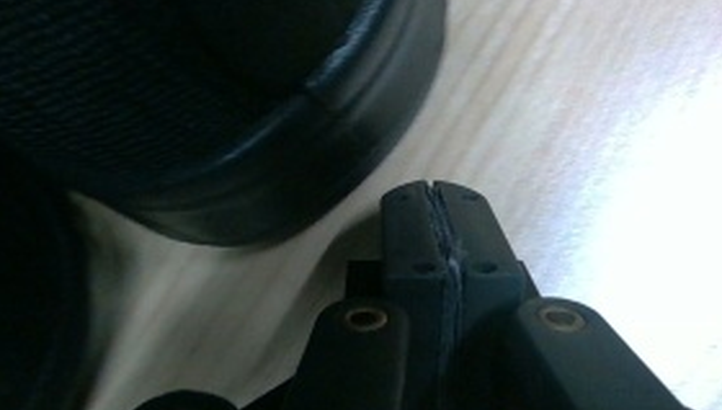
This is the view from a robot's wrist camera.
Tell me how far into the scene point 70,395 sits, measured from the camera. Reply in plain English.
It's roughly 12.0 centimeters from the lens.
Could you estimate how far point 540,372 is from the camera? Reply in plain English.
I'd estimate 6.4 centimeters.
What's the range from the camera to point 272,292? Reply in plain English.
That's 11.6 centimeters.
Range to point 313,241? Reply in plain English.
Close to 11.7 centimeters.
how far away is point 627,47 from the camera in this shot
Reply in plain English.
Roughly 11.3 centimeters.
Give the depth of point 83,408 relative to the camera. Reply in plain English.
Close to 11.9 centimeters.
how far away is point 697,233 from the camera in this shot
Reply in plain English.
The camera is 10.6 centimeters from point 697,233.
